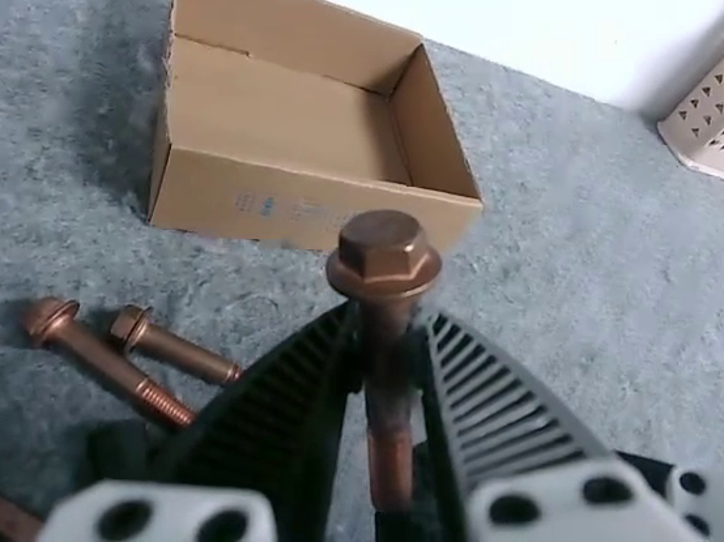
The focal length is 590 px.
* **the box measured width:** 16 centimetres
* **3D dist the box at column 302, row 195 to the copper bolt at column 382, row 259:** 17 centimetres
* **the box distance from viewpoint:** 26 centimetres
